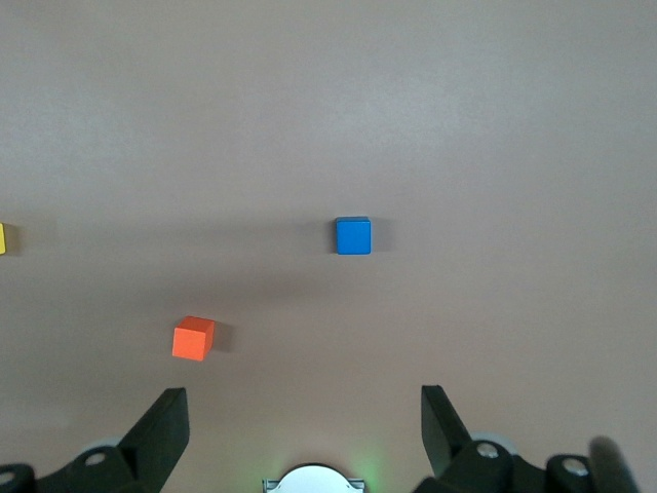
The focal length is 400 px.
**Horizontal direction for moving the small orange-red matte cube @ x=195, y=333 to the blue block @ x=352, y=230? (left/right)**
right

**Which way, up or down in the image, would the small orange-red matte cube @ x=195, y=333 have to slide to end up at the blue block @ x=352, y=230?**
up

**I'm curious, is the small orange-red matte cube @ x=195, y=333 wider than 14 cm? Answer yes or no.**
no

